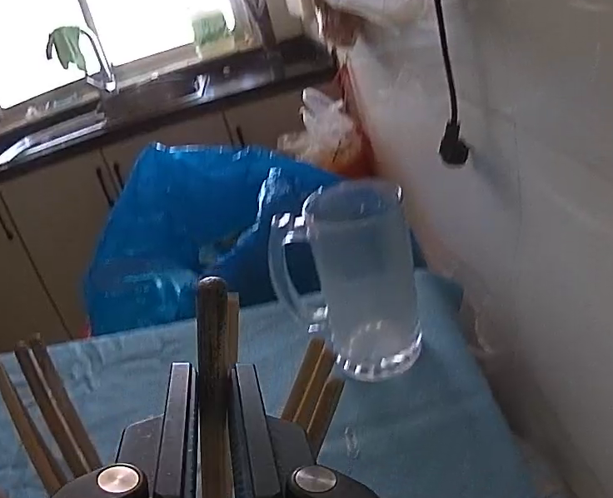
1. Give me the depth of the spot at x=55, y=9.
A) 171.2 cm B) 87.0 cm
A
2. Is the gap between the camera and the dark-tipped chopstick located at x=211, y=336 smaller than 6 cm?
A) Yes B) No
B
3. Which sits in front relative to the camera, the spot at x=575, y=307 or the spot at x=533, y=355?
A) the spot at x=533, y=355 B) the spot at x=575, y=307
B
4. Pick the farther one: the spot at x=380, y=217 or the spot at x=296, y=344.
A) the spot at x=380, y=217 B) the spot at x=296, y=344
B
5. In three-dimensional space, how far apart are the dark-tipped chopstick located at x=211, y=336 and the spot at x=380, y=217?
A) 16.1 cm B) 27.1 cm
B
6. Distance of the spot at x=57, y=267 from the lens?
A) 710.1 cm B) 69.6 cm C) 150.9 cm D) 327.3 cm
C
7. i need the depth for the spot at x=367, y=337
A) 67.0 cm B) 106.2 cm C) 42.3 cm
C
8. Give an estimate of the distance between the spot at x=575, y=307 and the spot at x=533, y=355.
A) 32.1 cm B) 20.8 cm C) 8.8 cm D) 13.5 cm
D
